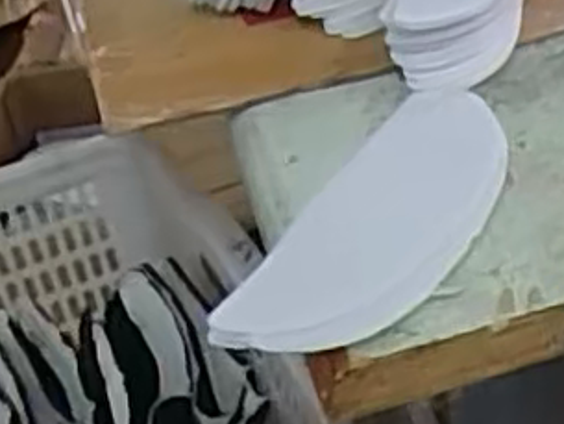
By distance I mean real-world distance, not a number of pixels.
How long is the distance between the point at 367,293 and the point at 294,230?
7.6 centimetres

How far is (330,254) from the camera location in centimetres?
61.9

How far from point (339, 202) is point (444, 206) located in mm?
65

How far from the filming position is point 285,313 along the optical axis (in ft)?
1.891

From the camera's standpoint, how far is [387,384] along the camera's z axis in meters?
0.573

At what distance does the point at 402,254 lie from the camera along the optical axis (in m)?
0.603

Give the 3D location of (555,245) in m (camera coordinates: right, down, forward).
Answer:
(0.147, 0.019, 0.607)

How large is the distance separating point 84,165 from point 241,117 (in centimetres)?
27.8

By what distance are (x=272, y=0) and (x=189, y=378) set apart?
27.7 centimetres

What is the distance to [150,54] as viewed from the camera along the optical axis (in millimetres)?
798

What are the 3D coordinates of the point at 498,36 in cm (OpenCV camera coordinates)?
(14.0, -11.5, 73.4)

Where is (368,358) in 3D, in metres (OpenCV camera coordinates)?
(0.043, 0.071, 0.566)

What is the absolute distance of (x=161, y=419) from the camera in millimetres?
853

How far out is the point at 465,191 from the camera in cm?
63.9

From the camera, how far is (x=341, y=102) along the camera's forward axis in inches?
29.31

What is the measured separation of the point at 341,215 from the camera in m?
0.651
